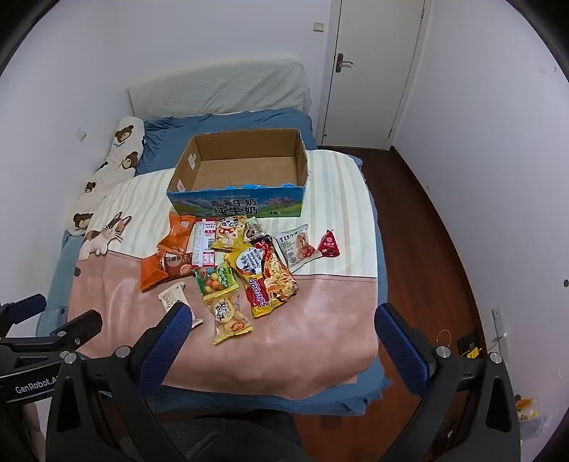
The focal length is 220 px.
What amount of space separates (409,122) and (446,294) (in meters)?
1.569

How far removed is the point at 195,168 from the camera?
61.1cm

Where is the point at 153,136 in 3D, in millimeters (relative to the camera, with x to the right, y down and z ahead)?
(-968, -760, 1286)

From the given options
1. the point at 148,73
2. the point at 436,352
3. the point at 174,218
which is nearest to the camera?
the point at 436,352

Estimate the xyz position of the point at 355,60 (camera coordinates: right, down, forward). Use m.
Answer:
(0.565, -1.443, 1.256)

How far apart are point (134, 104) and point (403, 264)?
8.075 ft

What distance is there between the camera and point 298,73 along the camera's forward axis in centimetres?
132.5

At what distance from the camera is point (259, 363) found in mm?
426

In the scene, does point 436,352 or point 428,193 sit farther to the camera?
point 428,193

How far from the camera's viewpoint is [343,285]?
0.508 m

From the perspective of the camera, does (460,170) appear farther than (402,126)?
No

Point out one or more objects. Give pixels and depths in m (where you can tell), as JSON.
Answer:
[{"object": "empty cardboard milk box", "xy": [302, 160]}, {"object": "small red packet", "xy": [327, 245], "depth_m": 0.540}, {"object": "door", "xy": [373, 71], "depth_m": 1.333}, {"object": "white Franzzi biscuit pack", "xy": [172, 295], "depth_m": 0.468}, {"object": "Sedaap noodle packet", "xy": [269, 280], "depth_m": 0.484}]

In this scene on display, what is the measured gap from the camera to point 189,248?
0.541m

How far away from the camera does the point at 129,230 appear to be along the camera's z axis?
0.523 m

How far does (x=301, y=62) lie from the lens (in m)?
1.280

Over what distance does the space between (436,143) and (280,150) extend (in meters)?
1.578

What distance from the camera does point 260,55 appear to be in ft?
3.941

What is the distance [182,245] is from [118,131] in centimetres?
131.5
